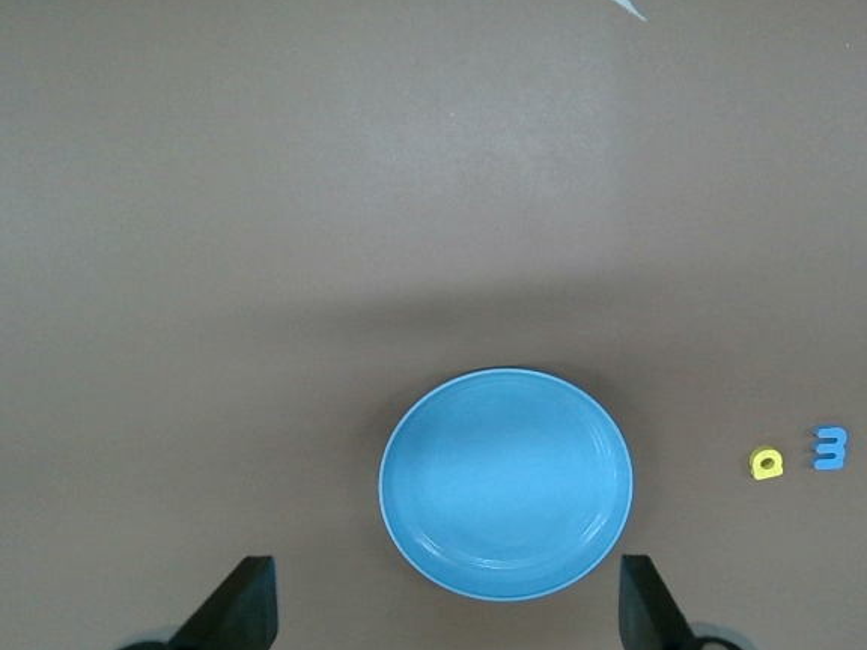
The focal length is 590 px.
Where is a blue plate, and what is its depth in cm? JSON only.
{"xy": [506, 480], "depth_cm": 47.2}
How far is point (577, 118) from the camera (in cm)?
41.4
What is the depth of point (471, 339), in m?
0.450
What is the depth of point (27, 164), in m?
0.414
